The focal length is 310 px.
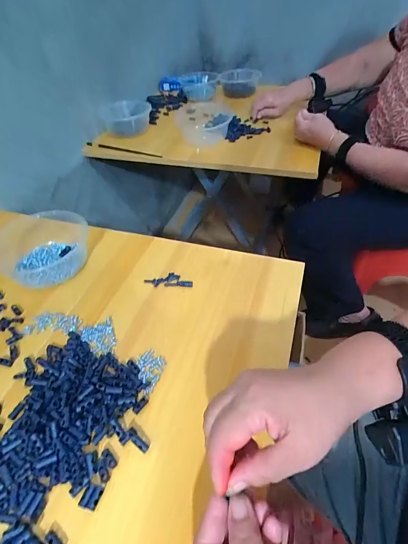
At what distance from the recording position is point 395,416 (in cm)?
24.7

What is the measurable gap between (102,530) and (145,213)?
99.3 cm

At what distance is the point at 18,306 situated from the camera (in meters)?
0.427

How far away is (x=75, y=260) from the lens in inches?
18.40

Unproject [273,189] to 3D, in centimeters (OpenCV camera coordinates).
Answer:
(24.6, -29.1, 109.9)

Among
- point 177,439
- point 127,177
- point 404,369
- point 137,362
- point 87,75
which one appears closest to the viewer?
point 404,369

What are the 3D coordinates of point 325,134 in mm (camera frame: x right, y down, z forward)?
(265, -300, 679)

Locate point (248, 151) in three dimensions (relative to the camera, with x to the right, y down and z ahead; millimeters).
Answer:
(103, -278, 720)

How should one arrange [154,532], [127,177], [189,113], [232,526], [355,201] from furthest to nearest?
1. [127,177]
2. [189,113]
3. [355,201]
4. [154,532]
5. [232,526]

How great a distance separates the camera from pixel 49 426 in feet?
0.994

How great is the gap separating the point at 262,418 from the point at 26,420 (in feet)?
0.806

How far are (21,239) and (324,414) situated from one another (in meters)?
0.495

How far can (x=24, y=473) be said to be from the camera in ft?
0.933

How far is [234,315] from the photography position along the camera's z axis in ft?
1.317

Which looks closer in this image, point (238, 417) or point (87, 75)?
point (238, 417)

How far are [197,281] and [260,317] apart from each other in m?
0.105

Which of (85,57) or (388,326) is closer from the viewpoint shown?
(388,326)

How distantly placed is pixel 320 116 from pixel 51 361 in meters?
0.704

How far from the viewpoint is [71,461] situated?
0.940 ft

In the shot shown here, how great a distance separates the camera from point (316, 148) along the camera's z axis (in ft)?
2.320

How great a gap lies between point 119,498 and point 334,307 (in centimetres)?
74.2

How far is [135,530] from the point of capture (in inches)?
10.19

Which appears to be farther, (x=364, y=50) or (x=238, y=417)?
(x=364, y=50)
